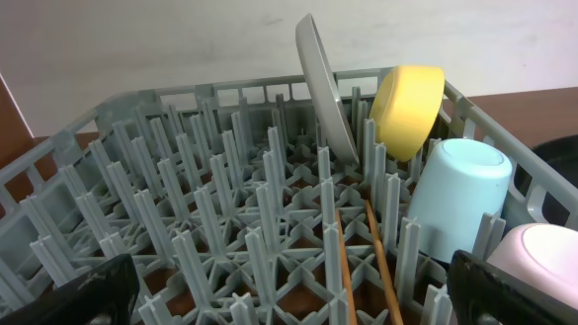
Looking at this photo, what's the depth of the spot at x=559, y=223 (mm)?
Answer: Depth: 307 mm.
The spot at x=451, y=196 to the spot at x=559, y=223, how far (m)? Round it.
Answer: Straight line: 0.16 m.
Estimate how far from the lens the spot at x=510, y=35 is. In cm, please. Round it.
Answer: About 54 cm.
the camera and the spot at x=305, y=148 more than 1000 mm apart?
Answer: no
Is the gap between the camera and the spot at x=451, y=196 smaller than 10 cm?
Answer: no
